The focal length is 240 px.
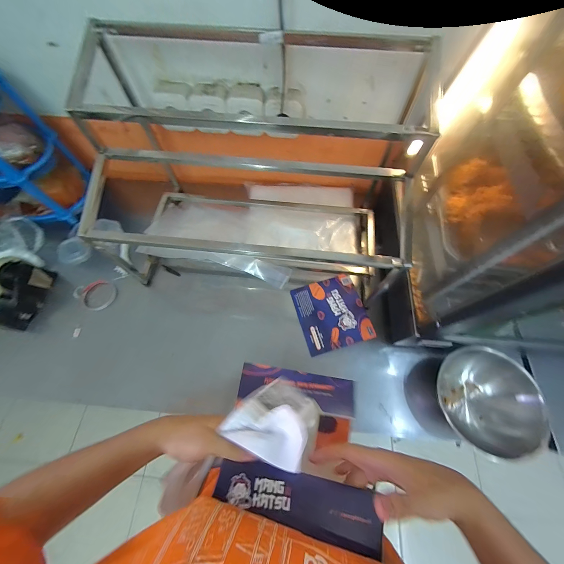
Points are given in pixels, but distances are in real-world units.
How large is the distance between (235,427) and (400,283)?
459 mm

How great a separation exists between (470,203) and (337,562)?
0.57m

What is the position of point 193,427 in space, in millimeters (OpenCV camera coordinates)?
(-100, 164, 271)

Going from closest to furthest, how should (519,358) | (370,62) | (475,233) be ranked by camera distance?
(475,233) → (370,62) → (519,358)

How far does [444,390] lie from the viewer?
53.0 centimetres

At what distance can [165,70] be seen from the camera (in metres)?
0.48

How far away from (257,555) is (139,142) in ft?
2.80

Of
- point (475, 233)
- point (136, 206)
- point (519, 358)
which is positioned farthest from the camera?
point (136, 206)

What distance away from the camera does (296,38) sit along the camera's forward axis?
0.44 m

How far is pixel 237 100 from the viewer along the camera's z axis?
514 mm

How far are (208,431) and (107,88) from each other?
2.460 feet

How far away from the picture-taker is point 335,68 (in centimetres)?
49.6

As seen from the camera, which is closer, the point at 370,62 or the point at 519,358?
the point at 370,62

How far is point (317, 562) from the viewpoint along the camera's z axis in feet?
0.62

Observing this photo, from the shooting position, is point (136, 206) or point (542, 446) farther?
point (136, 206)

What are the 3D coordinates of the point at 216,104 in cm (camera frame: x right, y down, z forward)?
(-14.0, -37.6, 51.1)

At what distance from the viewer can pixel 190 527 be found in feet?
0.63

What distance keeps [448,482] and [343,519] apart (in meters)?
0.11

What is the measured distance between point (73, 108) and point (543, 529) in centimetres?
218.9

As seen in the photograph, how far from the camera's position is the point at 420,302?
1.565 ft

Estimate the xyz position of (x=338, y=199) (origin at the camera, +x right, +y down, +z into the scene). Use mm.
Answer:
(174, -251, 738)

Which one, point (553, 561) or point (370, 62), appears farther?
point (553, 561)

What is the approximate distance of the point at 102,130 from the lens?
626mm
